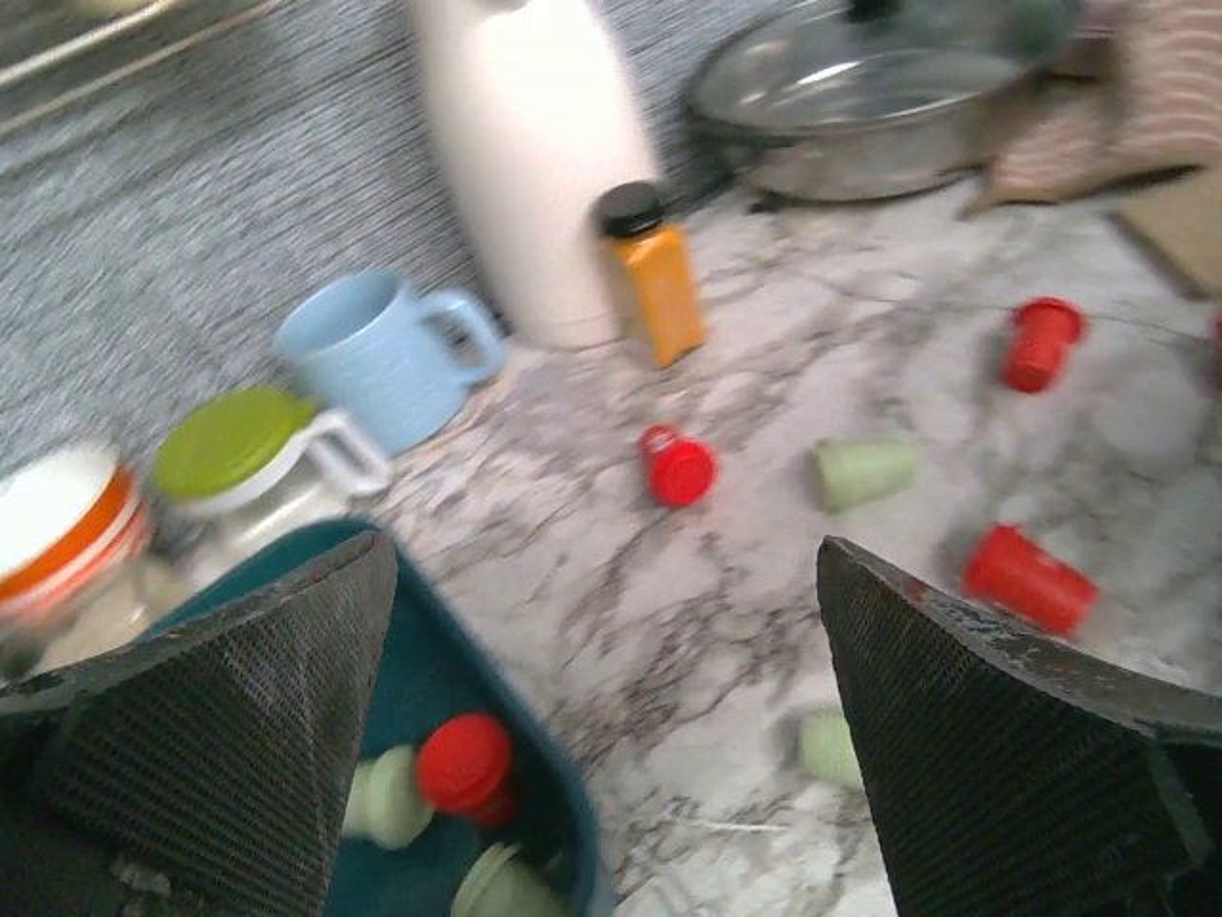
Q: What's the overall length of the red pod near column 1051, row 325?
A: approx. 5.0 centimetres
